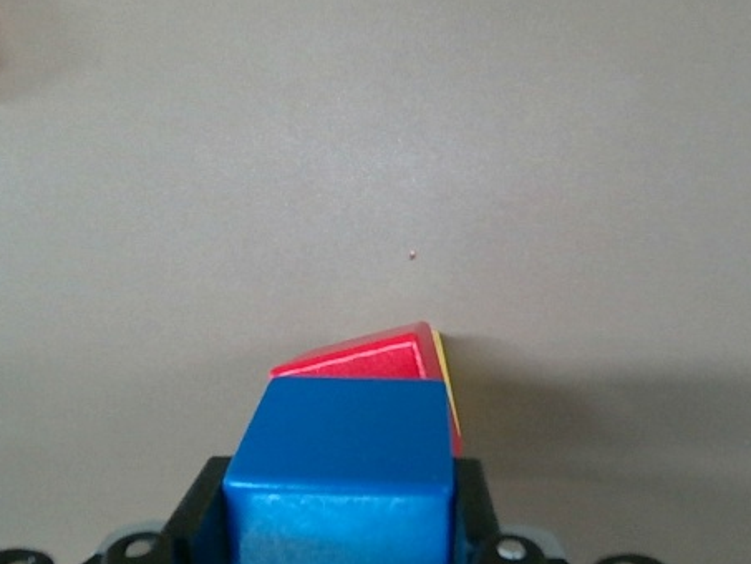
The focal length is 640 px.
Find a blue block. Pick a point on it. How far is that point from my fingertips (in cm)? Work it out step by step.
Where the fingertips would meet: at (348, 495), depth: about 16.4 cm
Blue block: at (340, 473), depth: about 13.1 cm
Ahead = object depth - fingertip depth = 13.1 - 16.4 = -3.3 cm
Right of the fingertips: about 0.1 cm
Down from the fingertips: about -1.7 cm
Distance = sqrt(ahead^2 + right^2 + down^2) = sqrt((-3.3)^2 + 0.1^2 + (-1.7)^2) = 3.7 cm
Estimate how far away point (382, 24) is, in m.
0.291
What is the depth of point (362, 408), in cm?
15.5
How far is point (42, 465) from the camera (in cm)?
31.4
